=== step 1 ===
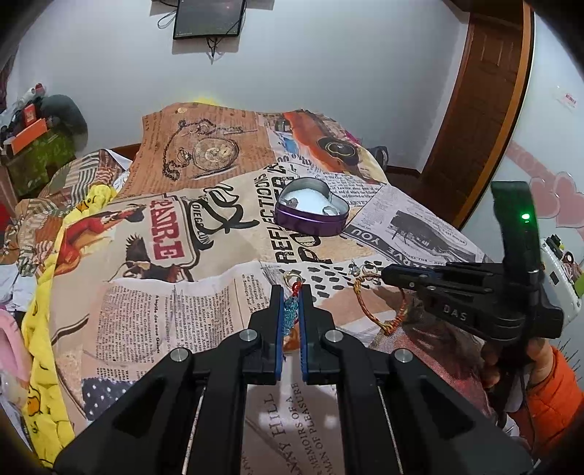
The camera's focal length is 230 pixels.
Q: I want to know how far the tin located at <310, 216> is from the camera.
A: Looks like 0.277 m.
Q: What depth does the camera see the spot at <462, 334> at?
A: Maybe 0.146 m.
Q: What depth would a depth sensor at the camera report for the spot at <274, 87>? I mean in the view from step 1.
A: Roughly 1.224 m from the viewpoint.
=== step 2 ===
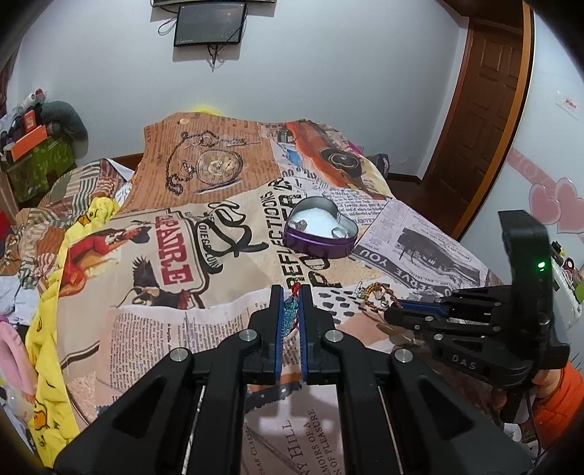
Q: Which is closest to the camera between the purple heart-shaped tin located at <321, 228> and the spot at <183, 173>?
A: It looks like the purple heart-shaped tin located at <321, 228> is nearer.
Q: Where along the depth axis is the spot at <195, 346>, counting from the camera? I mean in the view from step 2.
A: It's 0.171 m away.
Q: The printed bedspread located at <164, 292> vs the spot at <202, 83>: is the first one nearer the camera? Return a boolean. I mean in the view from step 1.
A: true
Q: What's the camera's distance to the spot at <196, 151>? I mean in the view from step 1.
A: Maybe 0.533 m.
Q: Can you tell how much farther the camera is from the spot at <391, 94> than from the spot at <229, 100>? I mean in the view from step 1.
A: The spot at <391, 94> sits 0.206 m further back.
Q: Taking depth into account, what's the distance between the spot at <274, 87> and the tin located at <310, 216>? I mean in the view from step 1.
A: Around 1.336 m, point to point.
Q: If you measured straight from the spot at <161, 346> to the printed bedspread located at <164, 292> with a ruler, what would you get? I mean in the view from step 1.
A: Best guess: 0.056 m.
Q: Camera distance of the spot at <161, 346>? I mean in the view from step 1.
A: Estimated at 0.151 m.
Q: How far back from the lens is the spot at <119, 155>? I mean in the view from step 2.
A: Roughly 1.127 m.
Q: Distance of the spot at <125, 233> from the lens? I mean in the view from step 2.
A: Its depth is about 0.263 m.
